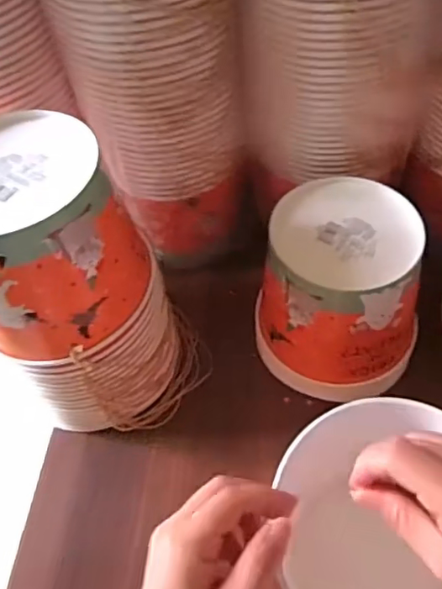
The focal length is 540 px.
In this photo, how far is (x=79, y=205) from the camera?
0.363 m

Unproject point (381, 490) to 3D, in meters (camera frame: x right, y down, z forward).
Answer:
(0.085, 0.102, 0.296)

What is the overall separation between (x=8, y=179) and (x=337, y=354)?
306 mm

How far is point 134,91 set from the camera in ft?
1.468

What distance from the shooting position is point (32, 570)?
48.1 cm

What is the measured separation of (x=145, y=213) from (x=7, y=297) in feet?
0.739

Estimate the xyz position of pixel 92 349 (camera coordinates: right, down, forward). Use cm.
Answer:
(-10.2, 4.3, 43.7)

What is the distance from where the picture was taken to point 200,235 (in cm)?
60.7

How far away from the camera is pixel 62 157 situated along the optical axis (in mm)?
394

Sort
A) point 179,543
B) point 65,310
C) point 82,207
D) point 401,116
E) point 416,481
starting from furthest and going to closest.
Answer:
point 401,116
point 65,310
point 82,207
point 179,543
point 416,481

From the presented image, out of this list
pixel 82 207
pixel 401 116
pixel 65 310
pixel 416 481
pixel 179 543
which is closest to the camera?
pixel 416 481

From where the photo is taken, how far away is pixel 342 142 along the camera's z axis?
0.475 metres

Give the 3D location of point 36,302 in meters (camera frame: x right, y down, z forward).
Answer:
(-0.132, 0.005, 0.389)

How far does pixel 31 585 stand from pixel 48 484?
0.080 metres

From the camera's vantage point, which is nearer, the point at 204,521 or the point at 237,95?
the point at 204,521

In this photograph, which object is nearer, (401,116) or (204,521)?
(204,521)

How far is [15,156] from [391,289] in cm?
31.2

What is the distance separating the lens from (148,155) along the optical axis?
50.1 centimetres

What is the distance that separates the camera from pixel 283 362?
0.537 m

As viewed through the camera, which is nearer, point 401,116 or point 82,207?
point 82,207

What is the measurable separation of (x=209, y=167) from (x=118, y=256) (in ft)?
0.521

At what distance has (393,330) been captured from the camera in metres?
0.484

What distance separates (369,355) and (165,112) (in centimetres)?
28.7
